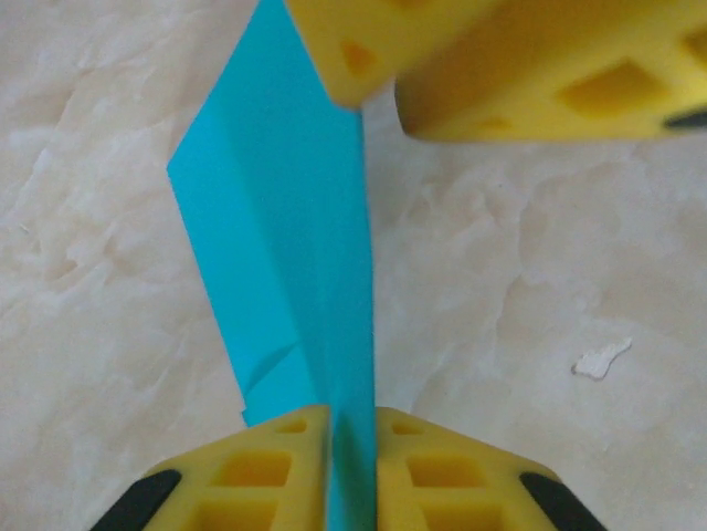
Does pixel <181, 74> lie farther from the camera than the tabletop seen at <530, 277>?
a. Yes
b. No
a.
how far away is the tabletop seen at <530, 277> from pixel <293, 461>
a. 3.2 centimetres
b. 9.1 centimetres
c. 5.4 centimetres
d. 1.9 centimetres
b.
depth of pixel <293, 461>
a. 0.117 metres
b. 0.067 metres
b.
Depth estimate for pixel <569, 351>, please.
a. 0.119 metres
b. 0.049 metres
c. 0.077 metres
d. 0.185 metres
a.
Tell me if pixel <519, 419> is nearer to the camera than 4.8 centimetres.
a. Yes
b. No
b.
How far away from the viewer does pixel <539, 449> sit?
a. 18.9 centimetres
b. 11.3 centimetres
b.
